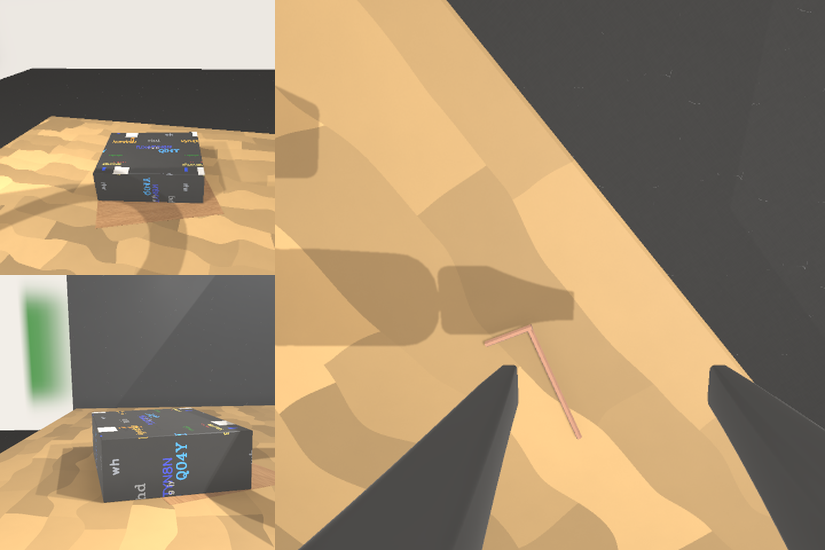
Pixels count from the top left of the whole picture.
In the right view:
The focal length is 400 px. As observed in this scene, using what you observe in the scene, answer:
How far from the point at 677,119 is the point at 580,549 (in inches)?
35.26

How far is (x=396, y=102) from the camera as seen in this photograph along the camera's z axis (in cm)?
19.9

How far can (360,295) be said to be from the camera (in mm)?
226

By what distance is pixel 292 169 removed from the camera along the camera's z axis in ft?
0.690

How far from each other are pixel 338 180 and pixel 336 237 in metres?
0.030

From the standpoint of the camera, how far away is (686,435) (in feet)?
0.781

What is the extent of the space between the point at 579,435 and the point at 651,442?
0.044 meters

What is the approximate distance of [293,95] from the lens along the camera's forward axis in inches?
7.92

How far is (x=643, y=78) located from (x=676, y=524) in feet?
2.944

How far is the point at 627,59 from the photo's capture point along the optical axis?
896mm

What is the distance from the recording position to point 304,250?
0.726 ft

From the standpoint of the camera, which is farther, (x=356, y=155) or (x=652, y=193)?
(x=652, y=193)

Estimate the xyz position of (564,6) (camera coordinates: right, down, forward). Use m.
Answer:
(0.033, -0.586, 0.877)

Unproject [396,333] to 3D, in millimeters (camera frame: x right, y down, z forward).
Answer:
(-85, 32, 231)

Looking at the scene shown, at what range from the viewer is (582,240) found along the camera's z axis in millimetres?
211
